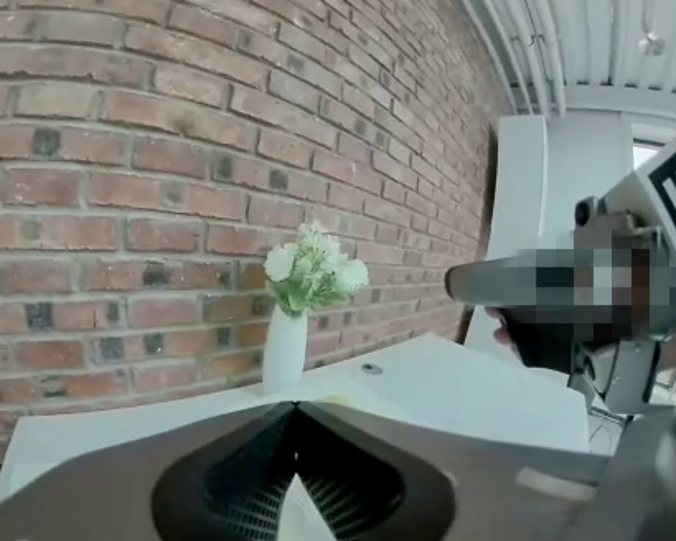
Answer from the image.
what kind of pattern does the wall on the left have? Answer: rows of reddish bricks with pale mortar lines
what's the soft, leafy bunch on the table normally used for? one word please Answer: decoration
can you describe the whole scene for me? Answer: a white vase holding white flowers and greenery stands on a white table next to a brick wall. dark gripper jaws fill the bottom of the view, and another device, partly pixelated, is on the right. behind it there's a pale room with pipes along the ceiling.
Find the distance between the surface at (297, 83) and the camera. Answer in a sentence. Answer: The surface at (297, 83) lies at roughly 0.414 meters from the camera.
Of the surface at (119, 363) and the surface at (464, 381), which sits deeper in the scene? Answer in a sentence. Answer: Comparing how far the surface at (119, 363) and the surface at (464, 381) are from the camera, the farther is the surface at (464, 381).
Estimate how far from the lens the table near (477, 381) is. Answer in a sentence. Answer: Seen from the camera, the table near (477, 381) lies at a depth of 0.654 meters.
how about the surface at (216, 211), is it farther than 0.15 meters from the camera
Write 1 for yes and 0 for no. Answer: 1
